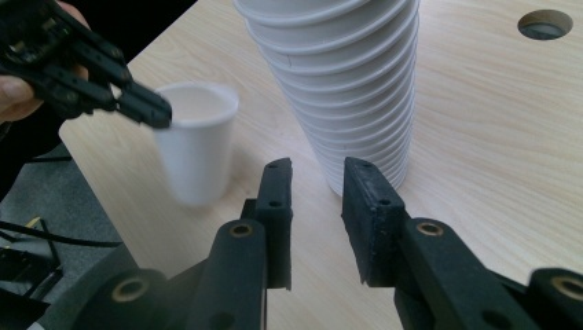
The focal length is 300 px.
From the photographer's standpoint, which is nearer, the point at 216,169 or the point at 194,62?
the point at 216,169

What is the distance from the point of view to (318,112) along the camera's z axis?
18.0cm

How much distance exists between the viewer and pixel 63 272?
4.186 ft

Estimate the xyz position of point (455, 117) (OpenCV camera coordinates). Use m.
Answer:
(0.179, -0.051, 0.322)

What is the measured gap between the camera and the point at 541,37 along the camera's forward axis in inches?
13.81

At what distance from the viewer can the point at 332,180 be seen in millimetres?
293

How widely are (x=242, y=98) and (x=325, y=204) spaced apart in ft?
0.681

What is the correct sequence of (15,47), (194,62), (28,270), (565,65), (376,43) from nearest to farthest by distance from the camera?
(376,43)
(15,47)
(565,65)
(194,62)
(28,270)

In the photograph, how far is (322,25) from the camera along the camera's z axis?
127mm

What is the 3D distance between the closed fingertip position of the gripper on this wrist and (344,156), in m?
0.116

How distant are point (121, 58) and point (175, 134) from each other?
0.246 ft

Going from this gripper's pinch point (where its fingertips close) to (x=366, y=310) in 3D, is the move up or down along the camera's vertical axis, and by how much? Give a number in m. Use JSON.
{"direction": "down", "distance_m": 0.123}

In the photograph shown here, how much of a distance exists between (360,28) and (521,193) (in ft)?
0.801

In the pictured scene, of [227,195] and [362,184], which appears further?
[227,195]

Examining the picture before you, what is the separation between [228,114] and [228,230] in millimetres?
227

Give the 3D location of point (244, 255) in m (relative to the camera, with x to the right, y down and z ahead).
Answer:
(-0.010, 0.019, 0.061)

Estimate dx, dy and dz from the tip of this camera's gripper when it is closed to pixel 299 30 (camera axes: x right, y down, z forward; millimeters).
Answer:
(-5, -65, 18)

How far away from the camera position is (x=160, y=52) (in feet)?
1.819

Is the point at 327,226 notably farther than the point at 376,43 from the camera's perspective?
Yes

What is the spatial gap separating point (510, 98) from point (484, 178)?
10.0 centimetres

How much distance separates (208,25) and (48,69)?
0.377 m

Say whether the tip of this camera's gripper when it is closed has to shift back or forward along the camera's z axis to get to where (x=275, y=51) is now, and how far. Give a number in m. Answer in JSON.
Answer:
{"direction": "forward", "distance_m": 0.034}

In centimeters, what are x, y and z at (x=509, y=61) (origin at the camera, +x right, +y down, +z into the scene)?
(24.6, -11.6, 33.4)

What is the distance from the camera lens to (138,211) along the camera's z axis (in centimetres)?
39.4

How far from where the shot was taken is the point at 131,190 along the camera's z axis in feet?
1.363

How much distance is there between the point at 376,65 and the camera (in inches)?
5.82

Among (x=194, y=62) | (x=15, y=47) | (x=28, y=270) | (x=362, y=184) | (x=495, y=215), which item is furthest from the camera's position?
(x=28, y=270)
